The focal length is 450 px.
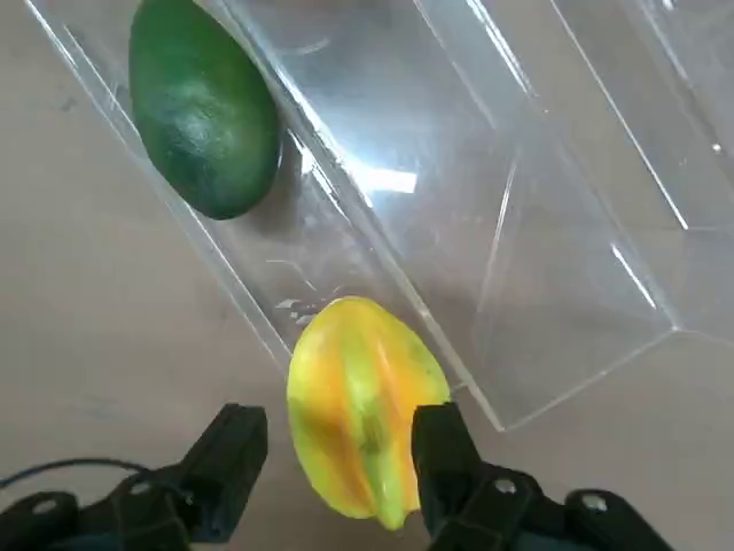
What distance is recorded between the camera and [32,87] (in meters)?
0.250

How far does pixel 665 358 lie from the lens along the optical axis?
0.261 m

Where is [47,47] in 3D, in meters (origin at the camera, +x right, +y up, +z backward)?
(-0.182, 0.131, -0.248)

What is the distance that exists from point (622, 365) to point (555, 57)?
18.1 centimetres

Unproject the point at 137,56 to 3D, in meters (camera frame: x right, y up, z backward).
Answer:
(-0.092, 0.088, -0.173)

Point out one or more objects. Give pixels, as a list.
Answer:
- clear display platform (515, 172)

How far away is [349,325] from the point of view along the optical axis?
0.181 meters

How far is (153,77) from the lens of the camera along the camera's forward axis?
0.552 ft

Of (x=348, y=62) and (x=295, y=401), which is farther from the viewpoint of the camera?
(x=348, y=62)

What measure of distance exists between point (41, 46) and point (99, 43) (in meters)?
0.033

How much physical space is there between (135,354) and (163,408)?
3.7 cm

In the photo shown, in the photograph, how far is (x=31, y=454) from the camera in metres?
0.276

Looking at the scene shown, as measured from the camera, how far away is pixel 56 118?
25.2 centimetres

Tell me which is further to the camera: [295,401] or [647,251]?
[647,251]

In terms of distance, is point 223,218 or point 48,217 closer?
point 223,218

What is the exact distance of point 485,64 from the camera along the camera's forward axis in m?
0.244

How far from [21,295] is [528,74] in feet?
1.059

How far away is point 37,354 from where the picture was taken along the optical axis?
0.269m
